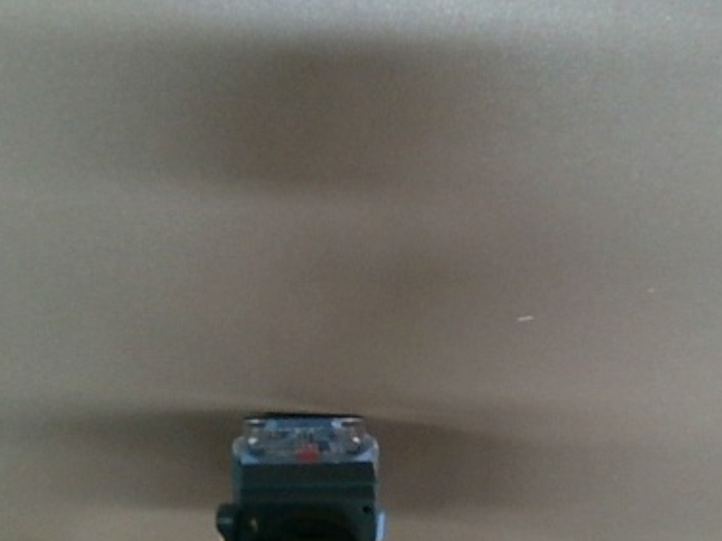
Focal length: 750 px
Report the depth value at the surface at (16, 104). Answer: The depth is 182 millimetres.
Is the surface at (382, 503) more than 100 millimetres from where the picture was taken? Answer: Yes
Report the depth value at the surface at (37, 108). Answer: The camera is 182 millimetres from the surface at (37, 108).
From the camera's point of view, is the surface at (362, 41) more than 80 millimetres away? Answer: Yes
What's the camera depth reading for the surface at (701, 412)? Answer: Looks like 197 millimetres.
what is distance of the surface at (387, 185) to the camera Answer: About 184 millimetres.
